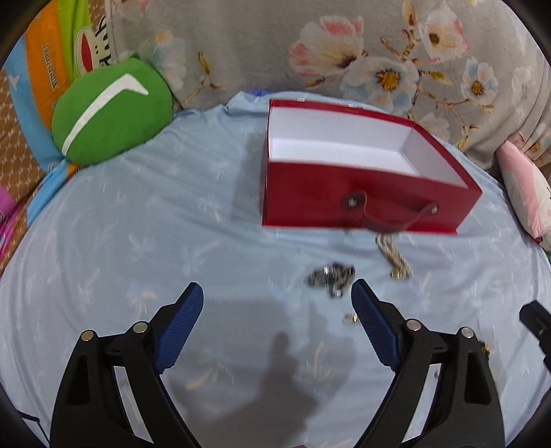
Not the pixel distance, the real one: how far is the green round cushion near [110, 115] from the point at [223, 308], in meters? 0.504 m.
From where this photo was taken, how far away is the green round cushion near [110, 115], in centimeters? 33.8 cm.
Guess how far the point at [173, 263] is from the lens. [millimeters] 211 mm.
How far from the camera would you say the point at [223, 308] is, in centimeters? 18.1 cm.
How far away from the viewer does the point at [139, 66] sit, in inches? 14.4 in.
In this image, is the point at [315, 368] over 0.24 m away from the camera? No.
